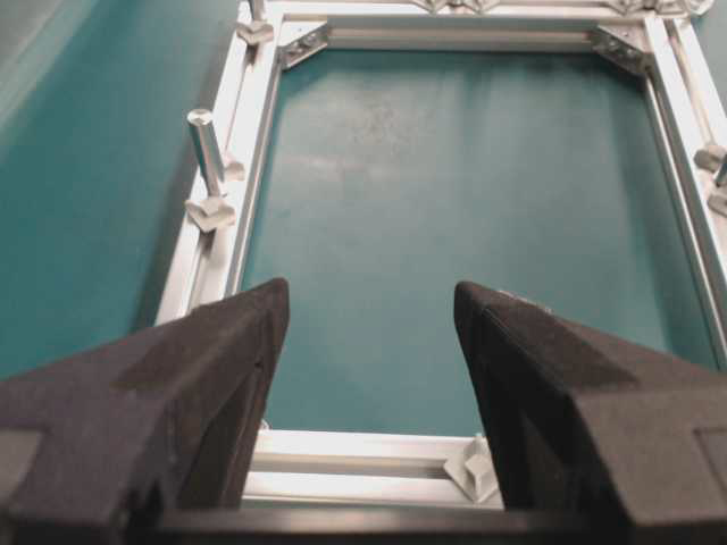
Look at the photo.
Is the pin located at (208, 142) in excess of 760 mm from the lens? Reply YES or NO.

NO

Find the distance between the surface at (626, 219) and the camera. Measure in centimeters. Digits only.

42

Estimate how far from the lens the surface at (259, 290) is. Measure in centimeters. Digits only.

15

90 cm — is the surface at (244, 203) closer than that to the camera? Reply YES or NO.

YES

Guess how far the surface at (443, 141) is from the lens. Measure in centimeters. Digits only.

46

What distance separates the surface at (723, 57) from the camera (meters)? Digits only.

0.50

